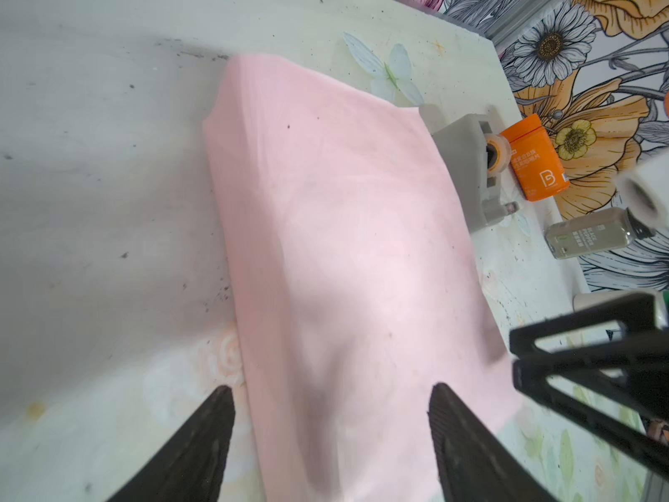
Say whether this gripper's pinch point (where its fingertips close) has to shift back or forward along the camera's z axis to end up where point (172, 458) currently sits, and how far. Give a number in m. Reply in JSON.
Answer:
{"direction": "back", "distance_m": 0.029}

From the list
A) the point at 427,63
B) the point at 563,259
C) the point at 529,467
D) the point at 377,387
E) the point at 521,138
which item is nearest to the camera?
the point at 377,387

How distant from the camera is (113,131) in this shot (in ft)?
0.53

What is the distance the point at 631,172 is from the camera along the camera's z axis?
5.51 inches

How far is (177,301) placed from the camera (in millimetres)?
160

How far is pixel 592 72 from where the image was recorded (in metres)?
0.48

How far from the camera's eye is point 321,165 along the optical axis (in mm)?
134

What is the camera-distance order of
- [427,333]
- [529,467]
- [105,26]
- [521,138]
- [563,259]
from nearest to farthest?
[427,333] → [105,26] → [529,467] → [521,138] → [563,259]

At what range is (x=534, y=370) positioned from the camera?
0.14 m

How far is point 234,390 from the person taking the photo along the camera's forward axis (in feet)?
0.54

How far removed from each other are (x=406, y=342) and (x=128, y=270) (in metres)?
0.15

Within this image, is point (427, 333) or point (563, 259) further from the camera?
point (563, 259)

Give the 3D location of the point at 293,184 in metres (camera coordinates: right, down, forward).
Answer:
(-0.018, -0.028, 0.124)

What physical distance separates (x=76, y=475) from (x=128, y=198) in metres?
0.12

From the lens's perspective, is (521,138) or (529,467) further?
(521,138)

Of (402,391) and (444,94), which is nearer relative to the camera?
(402,391)

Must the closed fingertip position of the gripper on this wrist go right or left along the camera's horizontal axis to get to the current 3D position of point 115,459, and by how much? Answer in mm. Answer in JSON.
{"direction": "left", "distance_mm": 100}

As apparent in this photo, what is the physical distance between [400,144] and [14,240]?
0.667 feet

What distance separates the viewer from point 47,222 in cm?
13.8

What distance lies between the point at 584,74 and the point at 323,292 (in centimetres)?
64.8

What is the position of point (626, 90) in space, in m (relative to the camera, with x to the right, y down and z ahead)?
(0.474, -0.244, 0.451)

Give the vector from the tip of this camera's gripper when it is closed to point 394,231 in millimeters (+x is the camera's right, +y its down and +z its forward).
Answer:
(33, -58, 54)

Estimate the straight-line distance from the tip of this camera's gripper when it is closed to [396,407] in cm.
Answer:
4.7

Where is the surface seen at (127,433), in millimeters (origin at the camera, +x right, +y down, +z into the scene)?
(-99, 81, 137)

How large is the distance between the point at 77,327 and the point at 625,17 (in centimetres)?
75.3

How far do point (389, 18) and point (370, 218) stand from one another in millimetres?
336

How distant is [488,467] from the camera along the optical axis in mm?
67
